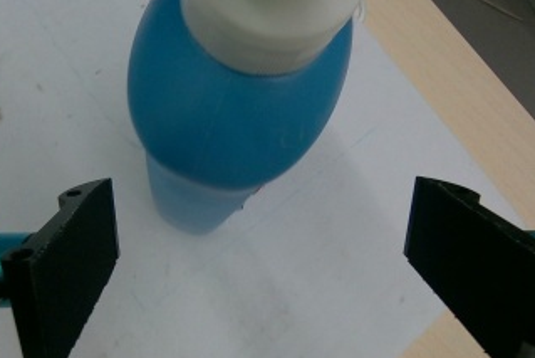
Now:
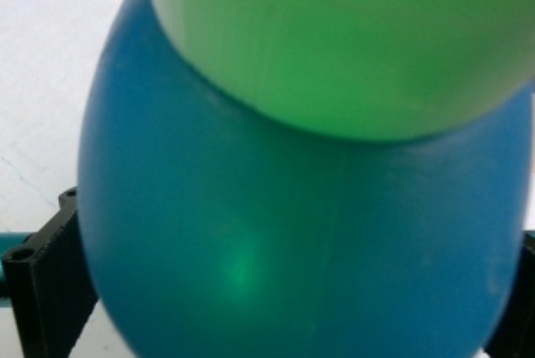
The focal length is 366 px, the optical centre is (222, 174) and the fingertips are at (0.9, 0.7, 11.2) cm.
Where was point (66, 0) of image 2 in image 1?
out of view
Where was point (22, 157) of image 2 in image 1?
[57, 25]
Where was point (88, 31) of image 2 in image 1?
out of view
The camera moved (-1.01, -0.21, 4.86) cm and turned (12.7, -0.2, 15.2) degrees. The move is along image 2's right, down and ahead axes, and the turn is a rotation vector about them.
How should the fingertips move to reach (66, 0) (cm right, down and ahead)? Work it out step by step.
Match in image 1: out of view, so can't triangulate
Estimated depth ≈ 27.8 cm
Right of the camera ≈ -12.0 cm
Down from the camera ≈ -13.3 cm
From the fingertips = (right, down, depth) − fingertips = (-12.0, -13.3, 27.8) − (0.9, 0.7, 11.2) = (-12.9, -14.0, 16.6) cm
Between the fingers? no
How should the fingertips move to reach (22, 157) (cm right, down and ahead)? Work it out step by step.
Match in image 1: (57, 25)
Lens distortion: small
Corrected for the turn = (57, 25) rotated by (-12.7, 0.2, -15.2) degrees = (45, 157)
Parallax in x = 45 − 22 = 23 px
Pixels from centre = 45 − 222 = -177 px
Depth = (focal length × move right − pixels from centre × move ahead) / parallax = (366 × (-1.01) − (-177) × 4.86) / 23 = (-369.66 − (-860.22)) / 23 = 490.56 / 23 = 21.3 cm
Right of the camera = (x − centre x) × depth / focal length = (22 − 222) × 21.3 / 366 = -11.6 cm
Down from the camera = (y − centre y) × depth / focal length = (157 − 174) × 21.3 / 366 = -1.0 cm
From the fingertips = (right, down, depth) − fingertips = (-11.6, -1.0, 21.3) − (0.9, 0.7, 11.2) = (-12.5, -1.7, 10.1) cm
Between the fingers? no
